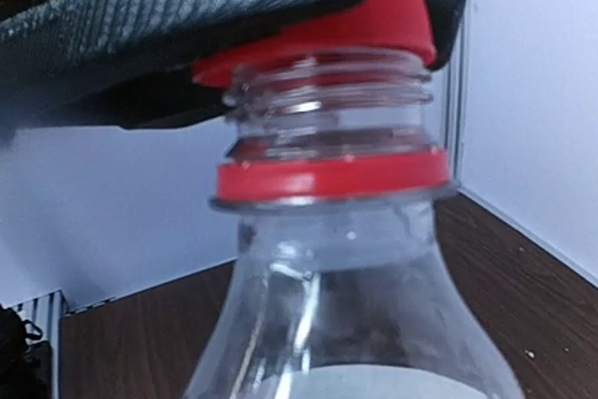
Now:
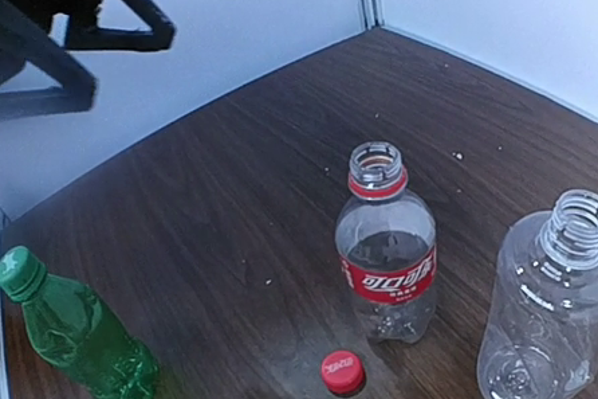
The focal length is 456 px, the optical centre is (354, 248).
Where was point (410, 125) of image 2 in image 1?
[488, 314]
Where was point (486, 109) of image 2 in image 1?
[556, 305]
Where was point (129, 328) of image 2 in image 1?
out of view
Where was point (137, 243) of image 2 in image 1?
hidden
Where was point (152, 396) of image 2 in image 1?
out of view
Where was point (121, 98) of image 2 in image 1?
[205, 218]
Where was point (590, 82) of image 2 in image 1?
out of view
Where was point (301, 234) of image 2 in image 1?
out of view
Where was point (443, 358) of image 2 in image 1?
out of view
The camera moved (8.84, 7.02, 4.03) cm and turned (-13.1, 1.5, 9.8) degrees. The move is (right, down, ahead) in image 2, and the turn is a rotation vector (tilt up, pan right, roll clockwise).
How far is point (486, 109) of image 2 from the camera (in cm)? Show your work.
Same point in image 1: (556, 305)
Lens distortion: too large to triangulate
Estimated depth: about 52.1 cm
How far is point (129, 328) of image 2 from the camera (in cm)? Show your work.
Same point in image 1: out of view, so can't triangulate
Estimated depth: about 37.9 cm
